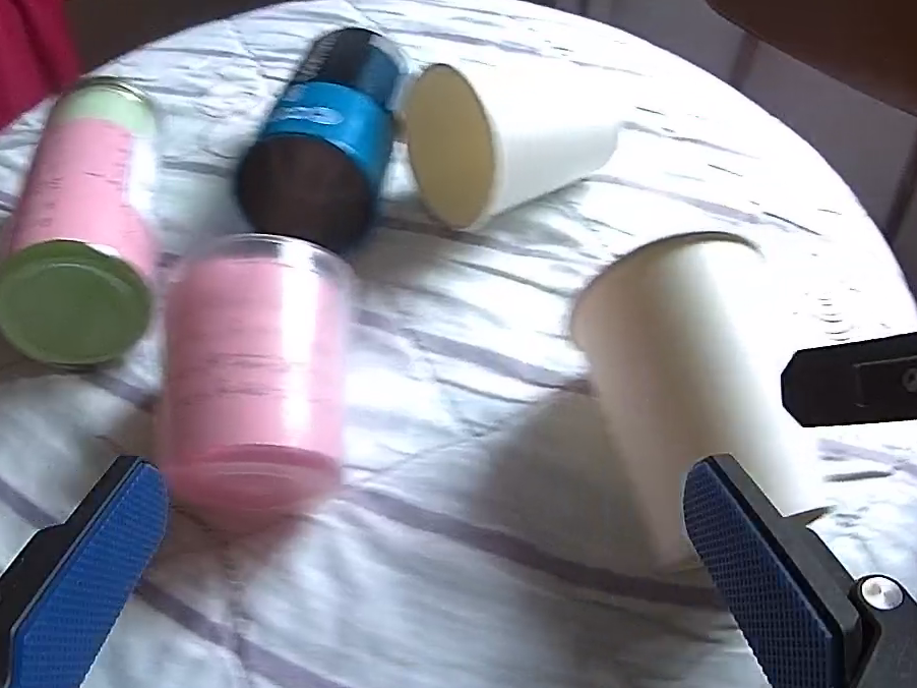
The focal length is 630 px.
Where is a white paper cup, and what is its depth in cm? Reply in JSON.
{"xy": [494, 139], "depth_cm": 23.7}
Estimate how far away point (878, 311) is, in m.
0.244
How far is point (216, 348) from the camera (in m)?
0.167
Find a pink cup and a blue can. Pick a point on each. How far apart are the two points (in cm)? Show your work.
Pink cup: at (257, 313), depth ~ 17.5 cm
Blue can: at (313, 167), depth ~ 24.5 cm
Difference across the image ~ 5.5 cm
Depth difference = 24.5 - 17.5 = 7.0 cm
Straight-line distance = sqrt(difference across the image**2 + depth difference**2) = sqrt(5.5**2 + 7.0**2) = 8.9 cm
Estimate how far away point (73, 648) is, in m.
0.071
